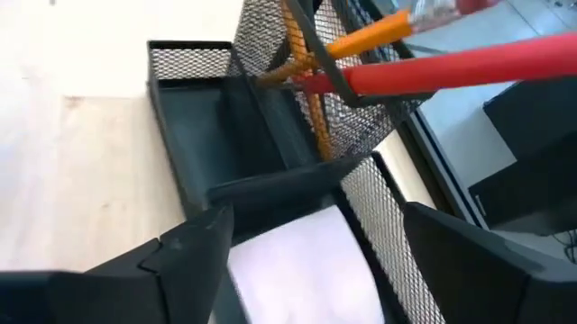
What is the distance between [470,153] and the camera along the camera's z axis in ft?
6.041

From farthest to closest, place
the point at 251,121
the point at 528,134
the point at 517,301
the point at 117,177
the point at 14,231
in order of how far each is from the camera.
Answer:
1. the point at 528,134
2. the point at 251,121
3. the point at 117,177
4. the point at 14,231
5. the point at 517,301

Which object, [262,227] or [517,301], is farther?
[262,227]

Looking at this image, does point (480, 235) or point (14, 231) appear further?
point (14, 231)

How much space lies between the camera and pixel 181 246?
70 millimetres

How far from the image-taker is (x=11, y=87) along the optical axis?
0.160 m

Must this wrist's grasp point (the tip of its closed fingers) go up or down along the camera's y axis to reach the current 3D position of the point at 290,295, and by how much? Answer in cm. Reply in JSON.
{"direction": "down", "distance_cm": 5.1}

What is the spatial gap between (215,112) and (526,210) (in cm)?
164.7

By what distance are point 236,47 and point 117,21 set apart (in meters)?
0.099

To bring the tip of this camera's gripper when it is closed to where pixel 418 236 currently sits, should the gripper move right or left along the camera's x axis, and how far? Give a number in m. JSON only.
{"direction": "right", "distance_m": 0.032}

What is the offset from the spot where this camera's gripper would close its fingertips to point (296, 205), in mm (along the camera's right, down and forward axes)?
(-7, 8, 76)

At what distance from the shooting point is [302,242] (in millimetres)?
175

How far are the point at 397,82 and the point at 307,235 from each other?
111mm

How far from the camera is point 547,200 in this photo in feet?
4.180

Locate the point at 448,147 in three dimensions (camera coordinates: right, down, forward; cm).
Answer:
(97.7, -10.3, 179.0)

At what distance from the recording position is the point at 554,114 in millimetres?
1800

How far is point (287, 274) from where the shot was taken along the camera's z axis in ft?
0.526

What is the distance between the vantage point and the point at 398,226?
7.00 inches

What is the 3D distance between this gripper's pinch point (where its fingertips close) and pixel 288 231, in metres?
0.071

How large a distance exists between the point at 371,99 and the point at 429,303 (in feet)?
0.427

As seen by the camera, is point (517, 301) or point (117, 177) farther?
point (117, 177)

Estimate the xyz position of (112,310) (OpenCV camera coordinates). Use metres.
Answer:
(-0.028, 0.023, 0.046)

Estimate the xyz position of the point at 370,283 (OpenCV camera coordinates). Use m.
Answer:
(0.048, 0.072, 0.176)

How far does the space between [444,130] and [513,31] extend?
8.821ft

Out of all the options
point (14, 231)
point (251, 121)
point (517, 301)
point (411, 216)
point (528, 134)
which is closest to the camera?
point (517, 301)

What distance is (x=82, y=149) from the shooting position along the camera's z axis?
0.158 meters

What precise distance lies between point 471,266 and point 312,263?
10.8cm
